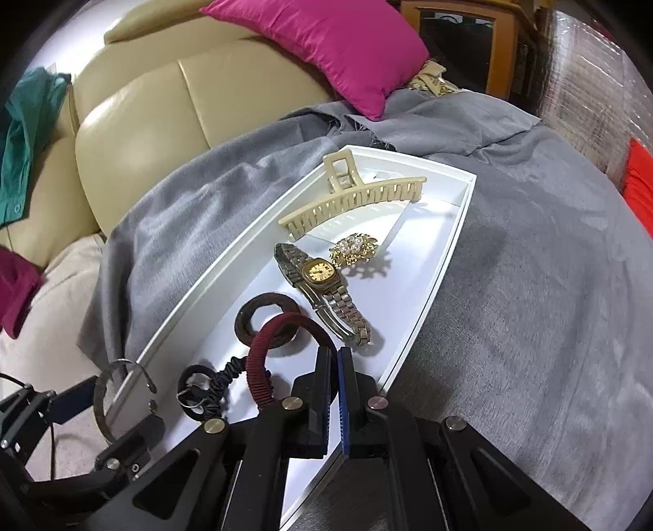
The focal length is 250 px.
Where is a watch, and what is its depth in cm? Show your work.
Position in the image: (316, 277)
Opposite edges: (310, 303), (340, 278)
Size in the image = sqrt((340 - 310)^2 + (303 - 278)^2) = 39 px
Physical size ≈ 2.8 cm
Distance from the camera = focal length * physical size / size in the image = 250 * 2.8 / 39 = 17.9 cm
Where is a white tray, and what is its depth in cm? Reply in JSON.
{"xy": [395, 288], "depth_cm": 17.2}
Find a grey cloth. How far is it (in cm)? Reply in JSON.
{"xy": [534, 343], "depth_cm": 13.8}
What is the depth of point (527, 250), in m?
0.188
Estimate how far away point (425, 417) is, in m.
0.124
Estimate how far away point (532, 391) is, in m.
0.119
